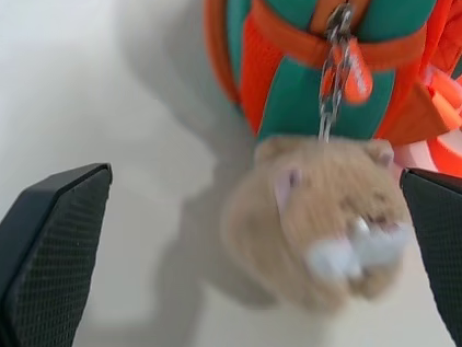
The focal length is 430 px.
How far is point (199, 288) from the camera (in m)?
0.182
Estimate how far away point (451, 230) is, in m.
0.084
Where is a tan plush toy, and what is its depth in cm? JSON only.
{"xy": [316, 223], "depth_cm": 12.8}
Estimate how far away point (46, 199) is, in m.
0.075
